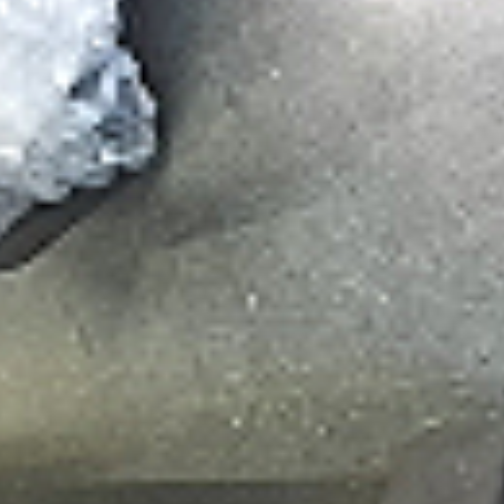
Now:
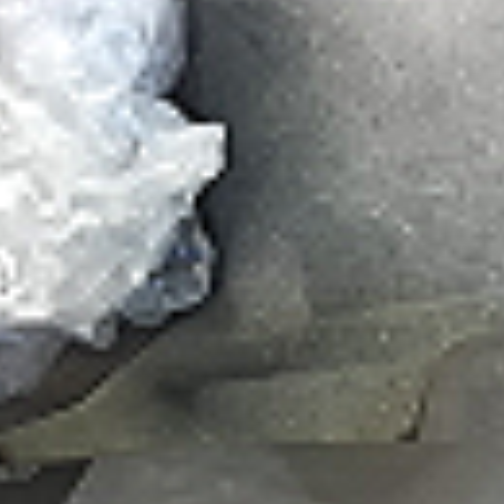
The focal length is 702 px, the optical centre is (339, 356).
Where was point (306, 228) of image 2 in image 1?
[282, 294]
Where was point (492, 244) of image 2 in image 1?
[469, 323]
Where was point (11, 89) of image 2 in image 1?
moved
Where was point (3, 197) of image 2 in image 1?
moved
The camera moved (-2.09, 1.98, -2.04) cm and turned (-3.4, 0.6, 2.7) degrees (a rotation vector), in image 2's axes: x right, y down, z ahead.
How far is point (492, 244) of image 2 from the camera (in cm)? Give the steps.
Match in image 1: (469, 323)
Lens distortion: small
With the camera's turn undone = (469, 323) rotated by (3.4, -0.6, -2.7) degrees = (459, 275)
Parallax in x = 459 - 492 = -33 px
Pixels from centre = 459 - 339 = 120 px
Depth = (focal length * move right - pixels from centre * move ahead) / parallax = (702 * (-2.09) - 120 * (-2.04)) / (-33) = (-1467.18 - (-244.8)) / (-33) = -1222.38 / (-33) = 37.0 cm
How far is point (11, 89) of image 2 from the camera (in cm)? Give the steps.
Match in image 1: it moved, so can't triangulate
Estimated depth ≈ 25.6 cm
